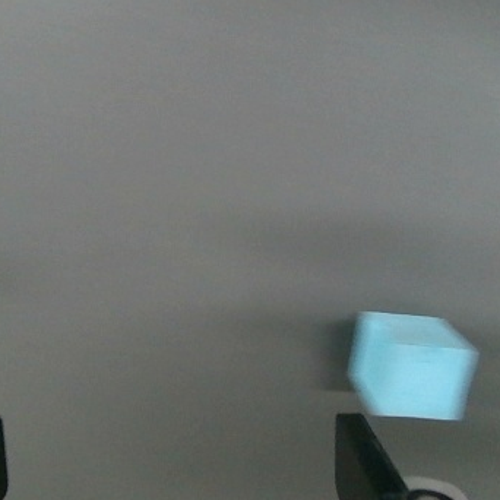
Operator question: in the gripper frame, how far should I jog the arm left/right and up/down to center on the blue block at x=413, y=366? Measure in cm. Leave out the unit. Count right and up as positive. [15.8, -5.2]
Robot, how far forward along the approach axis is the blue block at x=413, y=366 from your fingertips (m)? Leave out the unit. 0.239
